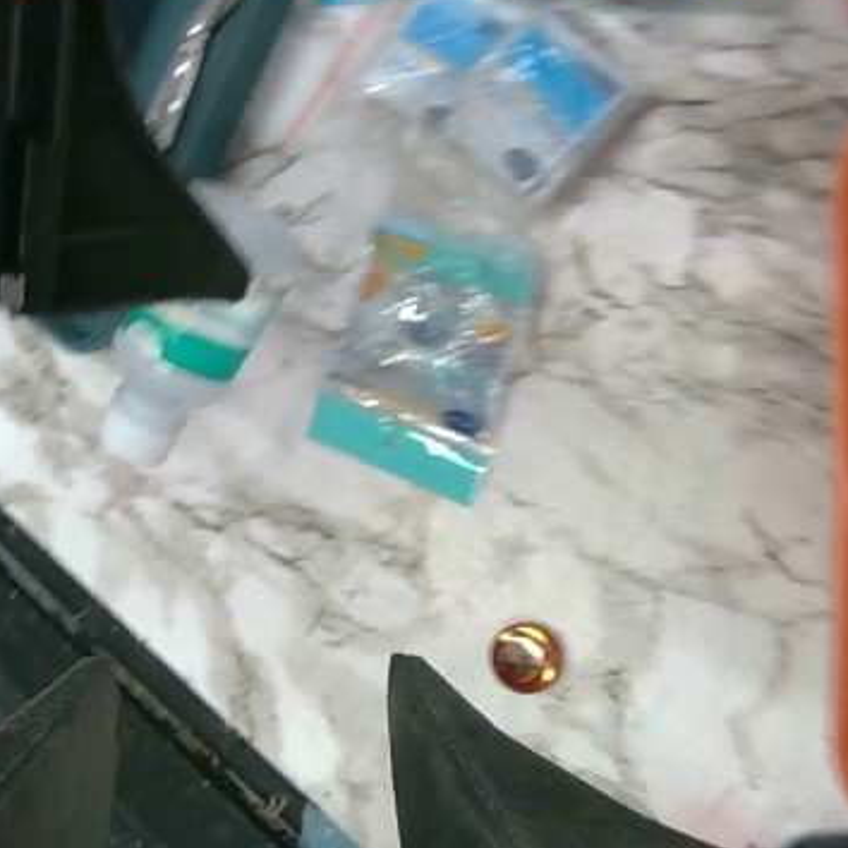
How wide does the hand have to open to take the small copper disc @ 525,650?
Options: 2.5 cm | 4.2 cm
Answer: 2.5 cm
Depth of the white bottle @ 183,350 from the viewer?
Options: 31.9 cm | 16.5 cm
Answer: 31.9 cm
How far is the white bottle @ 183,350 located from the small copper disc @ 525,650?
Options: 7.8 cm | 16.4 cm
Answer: 16.4 cm
